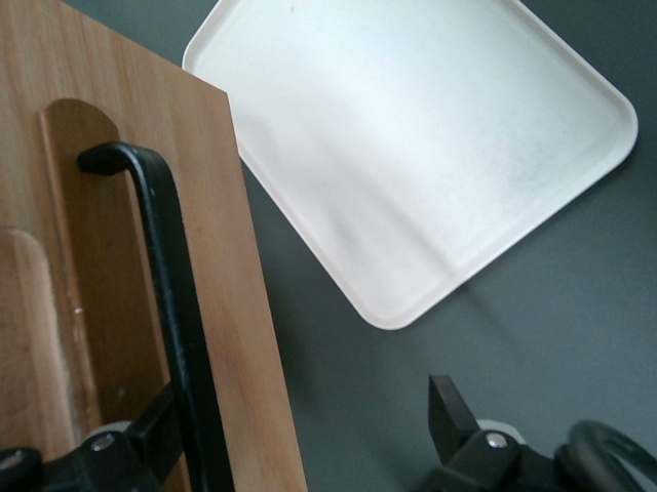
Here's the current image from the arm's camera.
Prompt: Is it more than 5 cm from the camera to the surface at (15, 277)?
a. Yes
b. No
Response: a

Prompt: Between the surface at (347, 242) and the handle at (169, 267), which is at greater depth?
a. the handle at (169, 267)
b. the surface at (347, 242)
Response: b

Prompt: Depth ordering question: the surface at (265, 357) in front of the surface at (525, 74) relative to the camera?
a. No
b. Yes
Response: b

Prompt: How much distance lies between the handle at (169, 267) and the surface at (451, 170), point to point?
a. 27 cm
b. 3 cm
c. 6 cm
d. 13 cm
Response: a

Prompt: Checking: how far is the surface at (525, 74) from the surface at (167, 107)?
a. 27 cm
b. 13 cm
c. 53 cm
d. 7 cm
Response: a

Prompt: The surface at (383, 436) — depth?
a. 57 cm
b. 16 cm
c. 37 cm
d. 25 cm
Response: c

